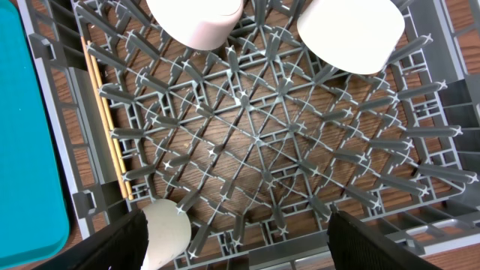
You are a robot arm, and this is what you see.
Q: Should the gripper go down or up in the frame to widen its gap from the wooden chopstick at pixel x=88, y=66? Format: JSON
A: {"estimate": "down"}
Q: Hey, can you tell whether the gripper is left or right of the wooden chopstick at pixel x=88, y=66 in this picture? Format: JSON
A: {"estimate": "right"}
Q: Compared with the wooden chopstick at pixel x=88, y=66, which side is the grey dish rack at pixel x=448, y=106 on in the image, left or right? Format: JSON
A: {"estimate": "right"}
